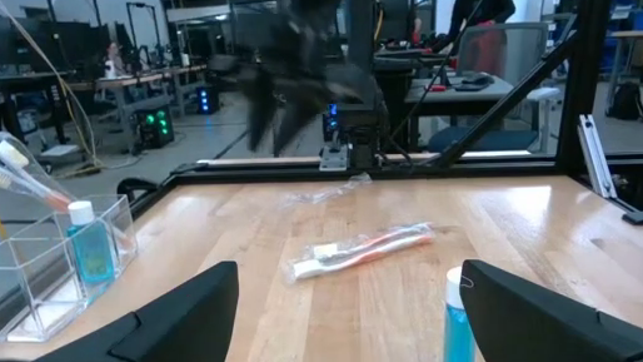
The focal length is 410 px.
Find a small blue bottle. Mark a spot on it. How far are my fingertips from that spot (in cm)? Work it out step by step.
Where the fingertips would meet: at (347, 274), depth ≈ 11.0 cm
Small blue bottle: at (88, 234), depth ≈ 41.0 cm
Forward = object depth - fingertip depth = 41.0 - 11.0 = 30.0 cm
Right of the fingertips ≈ -23.6 cm
Down from the fingertips ≈ 1.3 cm
Total distance = √(forward² + right² + down²) = √(30.0² + (-23.6)² + 1.3²) = 38.2 cm
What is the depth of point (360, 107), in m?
0.70
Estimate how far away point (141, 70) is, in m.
4.21
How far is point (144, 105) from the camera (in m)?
4.18
